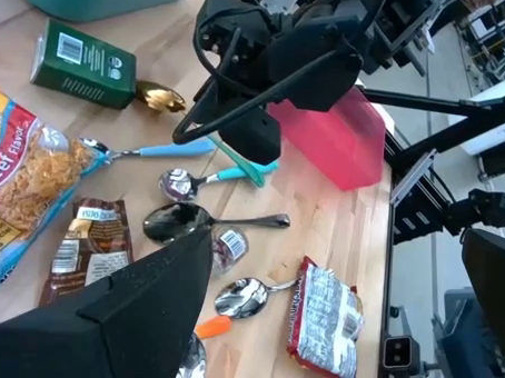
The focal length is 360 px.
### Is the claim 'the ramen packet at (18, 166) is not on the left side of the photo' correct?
no

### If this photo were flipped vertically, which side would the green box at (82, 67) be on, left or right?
left

